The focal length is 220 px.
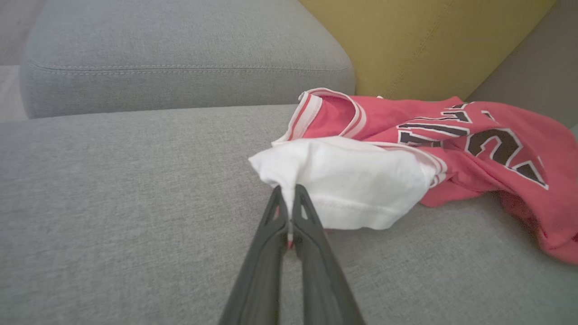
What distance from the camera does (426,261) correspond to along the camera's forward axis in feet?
0.49

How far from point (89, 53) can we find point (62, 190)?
0.24 meters

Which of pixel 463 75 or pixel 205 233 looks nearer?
pixel 205 233

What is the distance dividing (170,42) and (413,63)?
16.59 inches

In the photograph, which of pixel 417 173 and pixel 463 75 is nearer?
pixel 417 173

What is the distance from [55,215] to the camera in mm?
119

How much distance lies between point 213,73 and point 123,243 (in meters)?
0.28

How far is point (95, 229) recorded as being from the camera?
0.12m

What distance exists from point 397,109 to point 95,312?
25.1cm

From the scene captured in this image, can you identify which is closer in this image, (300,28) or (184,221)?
(184,221)

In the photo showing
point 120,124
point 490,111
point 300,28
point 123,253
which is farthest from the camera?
point 300,28

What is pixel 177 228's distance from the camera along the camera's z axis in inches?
5.04

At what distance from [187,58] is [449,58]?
18.54 inches

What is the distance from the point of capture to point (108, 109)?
0.29 meters

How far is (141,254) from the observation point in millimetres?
116

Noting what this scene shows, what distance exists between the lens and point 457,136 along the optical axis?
176 millimetres

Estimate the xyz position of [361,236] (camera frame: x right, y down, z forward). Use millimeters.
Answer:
(49, 43, 150)

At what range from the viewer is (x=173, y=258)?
0.12 m

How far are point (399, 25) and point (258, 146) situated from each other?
1.284 feet

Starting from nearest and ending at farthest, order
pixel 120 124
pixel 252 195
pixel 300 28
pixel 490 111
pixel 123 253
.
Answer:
pixel 123 253 → pixel 252 195 → pixel 120 124 → pixel 490 111 → pixel 300 28

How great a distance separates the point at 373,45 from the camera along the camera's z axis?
44.5 centimetres

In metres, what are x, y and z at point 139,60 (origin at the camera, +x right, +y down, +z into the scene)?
(-0.200, -0.151, 0.287)

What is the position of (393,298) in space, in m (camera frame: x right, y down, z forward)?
(0.062, 0.075, 0.129)
